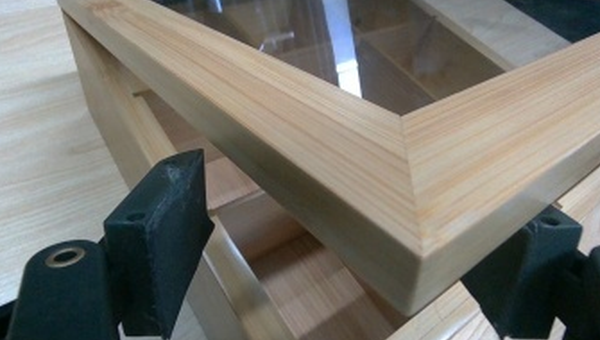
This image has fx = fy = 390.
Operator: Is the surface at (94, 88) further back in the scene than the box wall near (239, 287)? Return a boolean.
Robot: True
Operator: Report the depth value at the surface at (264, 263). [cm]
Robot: 20.7 cm
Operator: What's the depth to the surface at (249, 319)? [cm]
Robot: 10.0 cm
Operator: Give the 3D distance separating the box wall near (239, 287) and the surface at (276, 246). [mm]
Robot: 107 mm
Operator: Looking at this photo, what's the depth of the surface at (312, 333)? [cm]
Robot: 18.9 cm
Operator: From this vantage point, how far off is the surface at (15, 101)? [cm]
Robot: 24.5 cm
